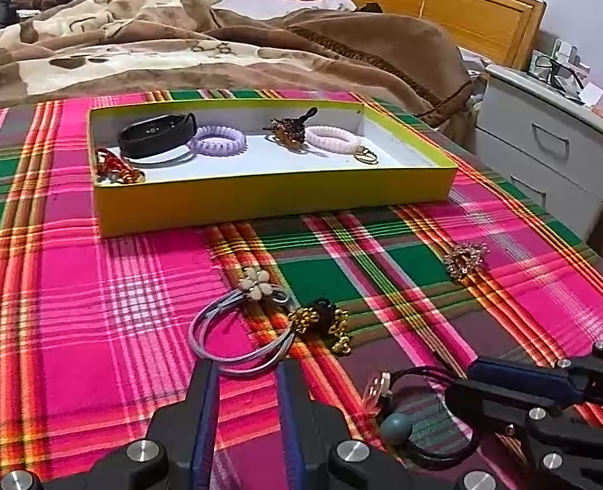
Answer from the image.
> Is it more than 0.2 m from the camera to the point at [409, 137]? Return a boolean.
True
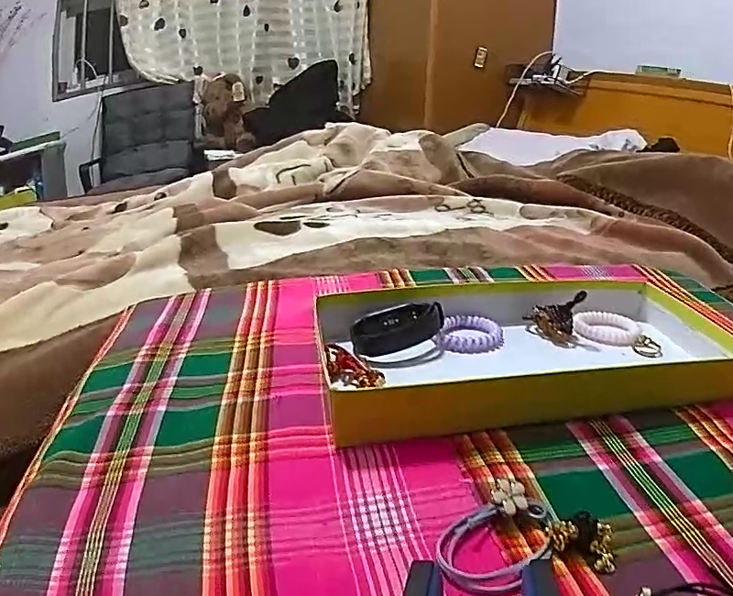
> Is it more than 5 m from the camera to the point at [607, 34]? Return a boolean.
False
